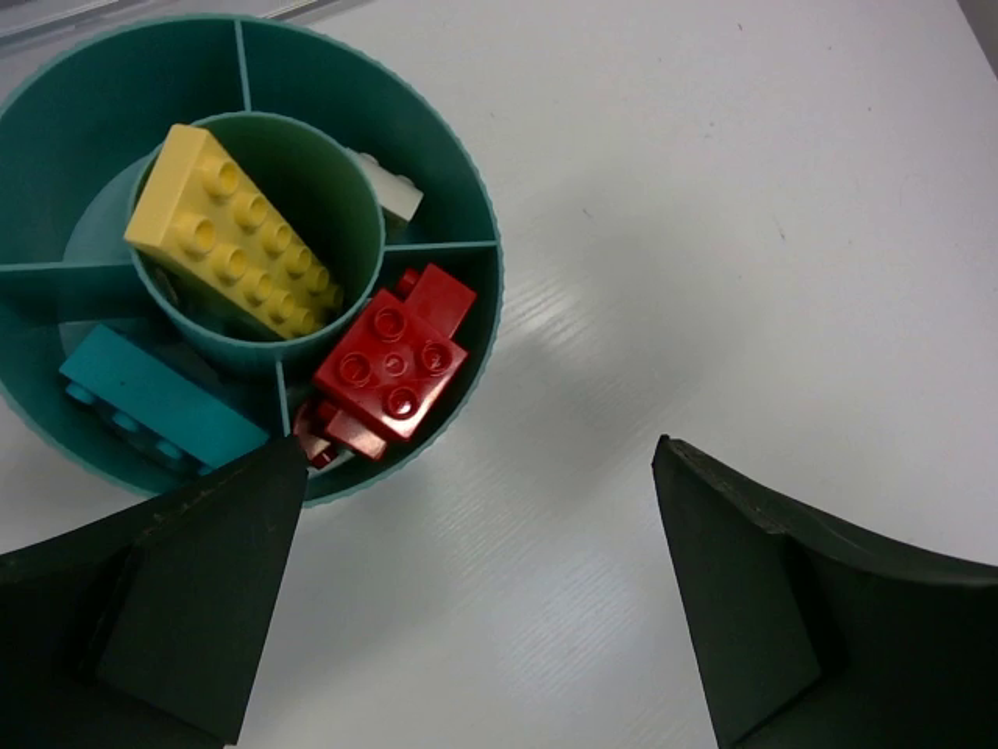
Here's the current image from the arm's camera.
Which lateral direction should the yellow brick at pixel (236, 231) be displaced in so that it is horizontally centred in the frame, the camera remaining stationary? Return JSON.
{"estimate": "right"}

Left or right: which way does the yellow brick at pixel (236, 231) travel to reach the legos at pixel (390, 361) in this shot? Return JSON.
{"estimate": "right"}

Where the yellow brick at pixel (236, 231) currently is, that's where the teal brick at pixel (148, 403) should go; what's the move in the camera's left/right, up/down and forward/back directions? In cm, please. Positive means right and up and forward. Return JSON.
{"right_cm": 4.1, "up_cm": 4.8, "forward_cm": -2.9}

